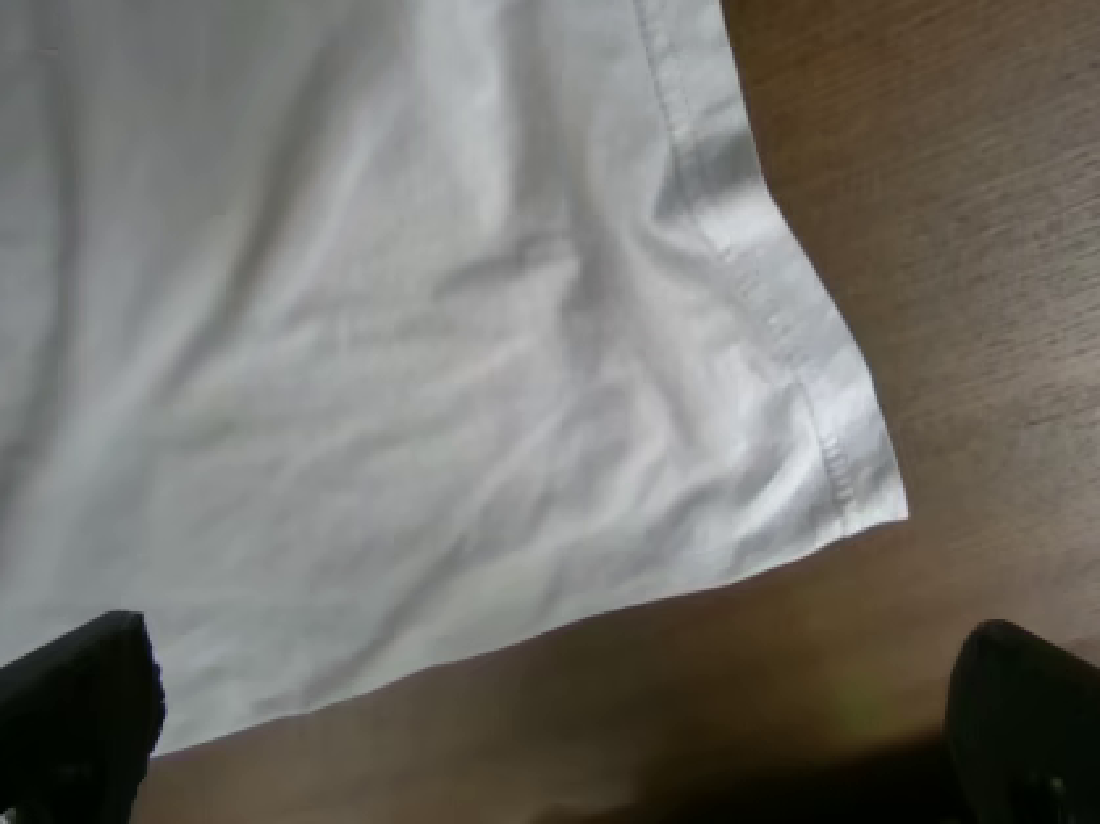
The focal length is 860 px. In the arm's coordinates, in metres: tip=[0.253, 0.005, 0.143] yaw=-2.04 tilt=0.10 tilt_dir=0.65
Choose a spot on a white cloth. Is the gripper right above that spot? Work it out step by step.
White cloth: at (284, 329)
Where the gripper would land: (608, 267)
Offset right in the picture ≈ -0.095 m
Offset up in the picture ≈ -0.022 m
Picture right, in the arm's axes = (cos(yaw), sin(yaw)) = (cos(-2.04), sin(-2.04)) = (-0.452, -0.892)
Picture up, in the arm's axes = (-sin(yaw), cos(yaw)) = (0.892, -0.452)
Move = offset right × picture right + offset up × picture up = -0.095 × (-0.452, -0.892) + (-0.022) × (0.892, -0.452) = (0.023, 0.095) m
New position = tip + move = (0.253, 0.005) + (0.023, 0.095) = (0.276, 0.100) m
Distance to move = √(0.023² + 0.095²) = 0.098 m
Lined up (within 0.02 m)? 0.098 ≥ 0.02, so no
